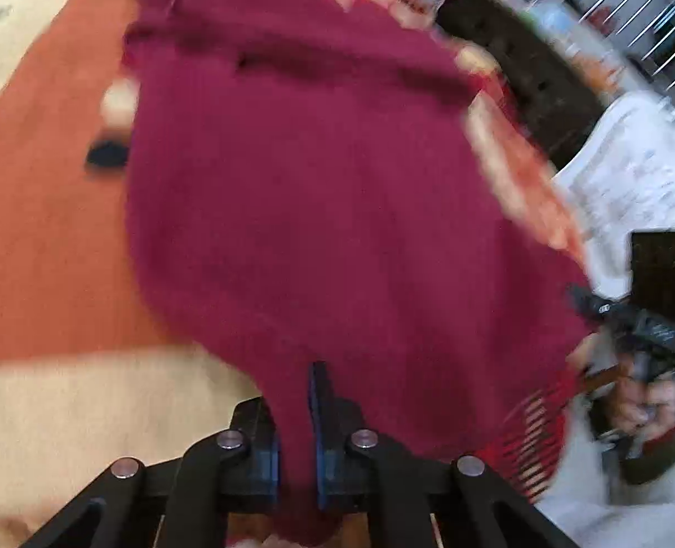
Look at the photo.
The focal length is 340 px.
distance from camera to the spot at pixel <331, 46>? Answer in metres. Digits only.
0.251
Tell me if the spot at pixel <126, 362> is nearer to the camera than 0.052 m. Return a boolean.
false
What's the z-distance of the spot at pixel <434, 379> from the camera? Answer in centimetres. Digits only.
16.1
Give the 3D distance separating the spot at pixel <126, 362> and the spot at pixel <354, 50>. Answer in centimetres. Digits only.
30.0
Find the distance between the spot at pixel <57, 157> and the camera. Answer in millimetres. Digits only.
123
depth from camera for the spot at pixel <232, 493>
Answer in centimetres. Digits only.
6.1
